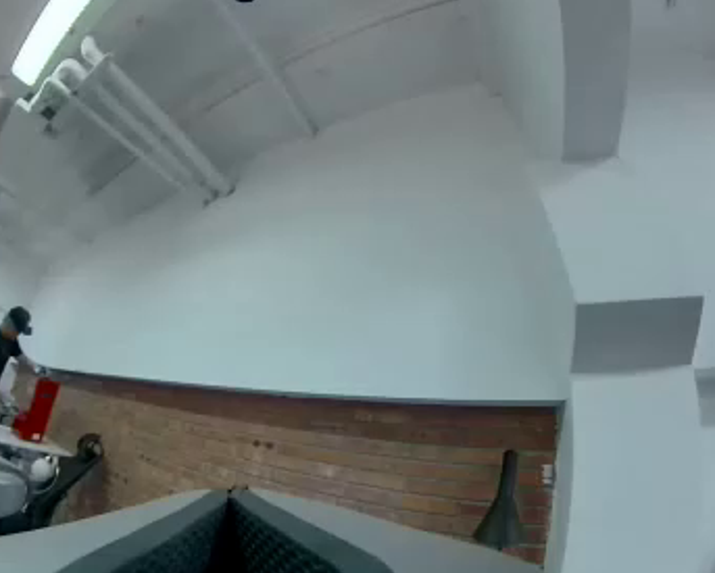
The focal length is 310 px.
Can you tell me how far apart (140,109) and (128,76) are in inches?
10.80

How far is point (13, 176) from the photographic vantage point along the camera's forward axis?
172.8 cm

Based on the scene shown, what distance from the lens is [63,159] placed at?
69.26 inches

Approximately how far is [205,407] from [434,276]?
1281mm

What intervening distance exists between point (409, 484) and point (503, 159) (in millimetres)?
1465

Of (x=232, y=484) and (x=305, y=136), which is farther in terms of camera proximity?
(x=305, y=136)

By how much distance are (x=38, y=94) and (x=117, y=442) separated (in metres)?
2.44

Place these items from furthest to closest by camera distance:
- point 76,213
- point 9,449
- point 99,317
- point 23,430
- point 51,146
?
1. point 76,213
2. point 99,317
3. point 51,146
4. point 23,430
5. point 9,449

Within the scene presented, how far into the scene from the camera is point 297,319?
1412 mm

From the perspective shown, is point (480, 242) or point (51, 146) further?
point (51, 146)

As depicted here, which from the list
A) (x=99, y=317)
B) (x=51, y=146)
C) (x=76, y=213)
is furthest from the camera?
(x=76, y=213)

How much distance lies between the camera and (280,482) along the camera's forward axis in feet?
3.69

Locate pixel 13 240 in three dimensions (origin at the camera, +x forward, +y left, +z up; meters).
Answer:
(2.481, 4.290, 0.823)

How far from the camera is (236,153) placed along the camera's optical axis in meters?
2.13

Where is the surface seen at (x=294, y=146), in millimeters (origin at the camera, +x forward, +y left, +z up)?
(2277, 409, 1047)

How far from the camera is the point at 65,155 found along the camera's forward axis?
1.73 meters

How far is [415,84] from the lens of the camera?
1857 mm

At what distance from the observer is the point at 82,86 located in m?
1.29

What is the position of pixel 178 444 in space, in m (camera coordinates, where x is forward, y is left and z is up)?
(1.346, 0.908, -0.853)

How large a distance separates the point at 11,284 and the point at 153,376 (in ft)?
11.08

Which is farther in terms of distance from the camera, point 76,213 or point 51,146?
point 76,213

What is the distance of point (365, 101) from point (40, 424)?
3241 millimetres

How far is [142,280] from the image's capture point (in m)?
2.14
